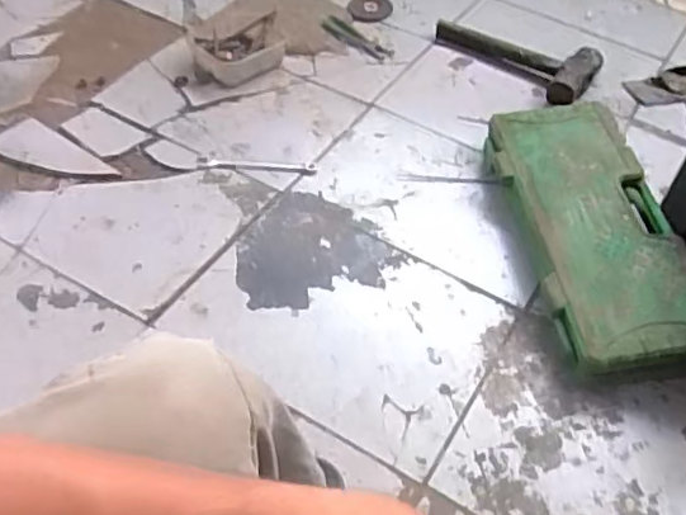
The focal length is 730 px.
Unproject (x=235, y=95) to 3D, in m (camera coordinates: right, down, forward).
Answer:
(-0.190, -0.285, 1.287)

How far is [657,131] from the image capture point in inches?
49.60

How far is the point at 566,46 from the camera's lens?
138.4 cm

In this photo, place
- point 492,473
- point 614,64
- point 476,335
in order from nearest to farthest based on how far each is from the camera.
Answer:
point 492,473, point 476,335, point 614,64

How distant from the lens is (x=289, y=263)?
1.03 m

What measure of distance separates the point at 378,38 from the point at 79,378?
3.980 ft

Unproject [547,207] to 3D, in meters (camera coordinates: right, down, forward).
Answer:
(0.295, -0.072, 1.039)

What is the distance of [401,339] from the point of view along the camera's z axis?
962 mm

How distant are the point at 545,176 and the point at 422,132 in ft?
0.87

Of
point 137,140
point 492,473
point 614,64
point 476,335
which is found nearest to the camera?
point 492,473

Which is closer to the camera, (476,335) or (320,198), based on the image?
(476,335)

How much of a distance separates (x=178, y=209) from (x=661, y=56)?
3.158ft

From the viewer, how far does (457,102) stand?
130.8 centimetres

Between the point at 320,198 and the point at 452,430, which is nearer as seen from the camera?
the point at 452,430

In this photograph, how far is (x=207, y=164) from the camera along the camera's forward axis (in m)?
1.17

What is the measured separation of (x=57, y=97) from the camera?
1275 millimetres

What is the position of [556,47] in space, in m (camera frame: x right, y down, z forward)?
(0.410, -0.404, 1.383)

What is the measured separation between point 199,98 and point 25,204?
0.35m

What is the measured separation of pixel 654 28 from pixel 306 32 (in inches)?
27.92

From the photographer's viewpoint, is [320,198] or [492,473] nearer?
[492,473]

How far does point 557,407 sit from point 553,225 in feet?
0.87

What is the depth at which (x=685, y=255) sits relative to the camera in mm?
949

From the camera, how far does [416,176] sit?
3.843ft
